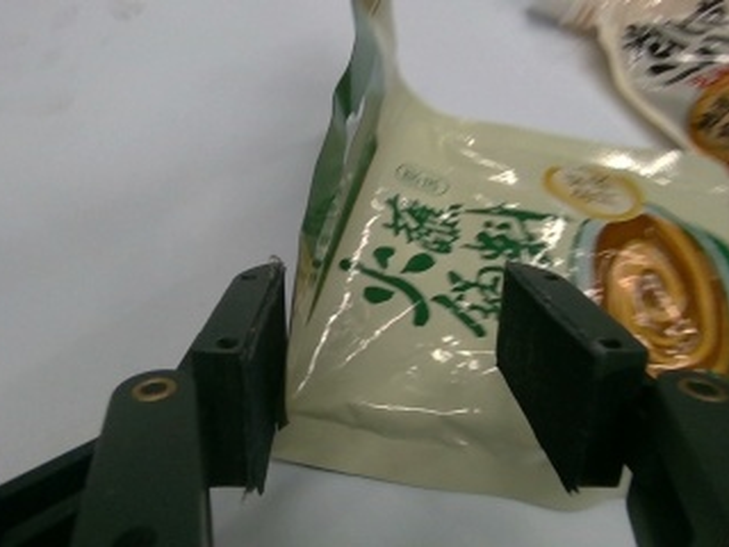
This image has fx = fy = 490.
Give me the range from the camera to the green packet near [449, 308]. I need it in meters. Somewhere near 0.134 m.
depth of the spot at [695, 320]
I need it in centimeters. Looks like 14.3 cm.
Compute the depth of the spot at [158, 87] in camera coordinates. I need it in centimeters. Somewhere near 16.8 cm.
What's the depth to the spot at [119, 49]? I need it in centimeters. It's 17.4 cm away.
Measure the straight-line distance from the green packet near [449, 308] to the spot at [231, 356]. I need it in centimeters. Roughly 7.8 cm in a straight line.
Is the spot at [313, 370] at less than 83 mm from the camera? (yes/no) no
